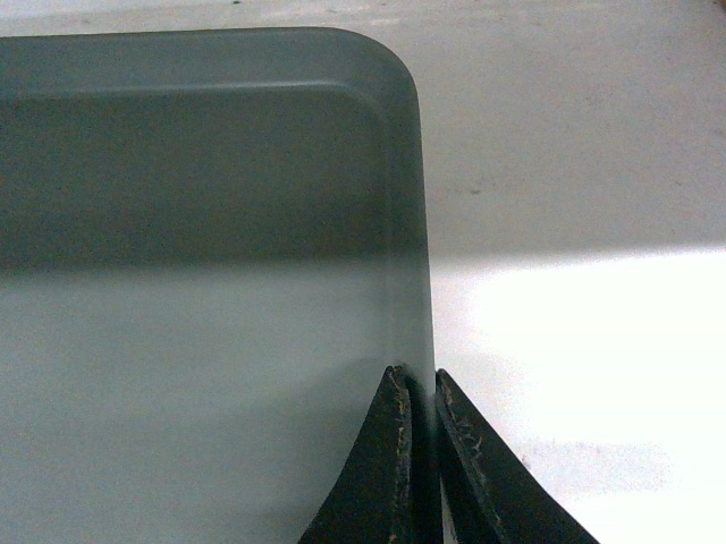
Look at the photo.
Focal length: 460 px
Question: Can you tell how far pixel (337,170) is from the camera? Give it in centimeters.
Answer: 13.5 cm

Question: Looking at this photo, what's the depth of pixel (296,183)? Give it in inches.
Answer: 5.2 in

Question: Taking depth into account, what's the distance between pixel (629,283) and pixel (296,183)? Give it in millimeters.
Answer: 123 mm

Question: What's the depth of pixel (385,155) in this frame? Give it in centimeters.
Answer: 13.9 cm

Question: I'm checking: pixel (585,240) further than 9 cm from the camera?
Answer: Yes

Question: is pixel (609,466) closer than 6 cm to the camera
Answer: No

